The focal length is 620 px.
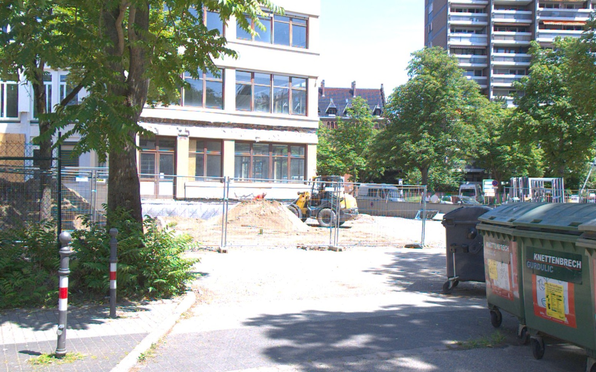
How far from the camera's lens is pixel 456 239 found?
10429 mm

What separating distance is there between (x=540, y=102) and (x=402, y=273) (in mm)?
30029

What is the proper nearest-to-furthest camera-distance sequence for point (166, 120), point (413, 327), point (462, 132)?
1. point (413, 327)
2. point (166, 120)
3. point (462, 132)

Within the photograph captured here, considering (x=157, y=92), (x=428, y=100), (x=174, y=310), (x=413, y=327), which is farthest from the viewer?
(x=428, y=100)

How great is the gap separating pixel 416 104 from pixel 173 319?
4445 cm

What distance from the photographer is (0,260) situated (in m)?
8.27

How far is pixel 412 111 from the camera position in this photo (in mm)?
50766

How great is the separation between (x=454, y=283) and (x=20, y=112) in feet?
118

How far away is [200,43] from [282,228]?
761 inches

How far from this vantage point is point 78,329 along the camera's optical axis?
623 centimetres

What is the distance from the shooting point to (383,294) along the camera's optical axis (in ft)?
33.2

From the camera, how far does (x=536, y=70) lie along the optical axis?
38.6 metres

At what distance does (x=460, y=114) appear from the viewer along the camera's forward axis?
51.7 meters

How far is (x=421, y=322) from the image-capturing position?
7.71 meters

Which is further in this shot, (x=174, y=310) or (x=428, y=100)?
(x=428, y=100)

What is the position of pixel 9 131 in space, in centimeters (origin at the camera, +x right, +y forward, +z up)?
(-1847, 3972, 333)

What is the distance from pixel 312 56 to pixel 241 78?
20.7 feet

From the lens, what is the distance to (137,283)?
28.4 feet

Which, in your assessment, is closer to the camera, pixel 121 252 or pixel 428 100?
pixel 121 252

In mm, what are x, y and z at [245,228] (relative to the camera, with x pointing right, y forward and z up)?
(-2324, 27455, -1775)

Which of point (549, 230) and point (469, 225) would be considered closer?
point (549, 230)

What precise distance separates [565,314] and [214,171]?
35338mm

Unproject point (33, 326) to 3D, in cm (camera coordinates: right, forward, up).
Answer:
(-297, 695, -151)
